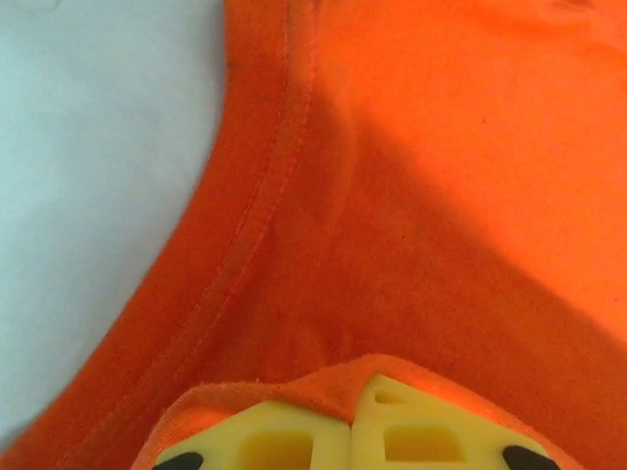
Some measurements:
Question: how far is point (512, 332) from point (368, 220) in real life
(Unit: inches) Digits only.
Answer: 4.0

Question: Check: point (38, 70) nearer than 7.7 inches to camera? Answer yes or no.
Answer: Yes

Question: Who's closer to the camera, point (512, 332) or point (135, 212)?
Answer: point (135, 212)

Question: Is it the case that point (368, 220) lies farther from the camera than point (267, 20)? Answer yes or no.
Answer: Yes

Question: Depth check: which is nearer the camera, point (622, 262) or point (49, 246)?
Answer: point (49, 246)

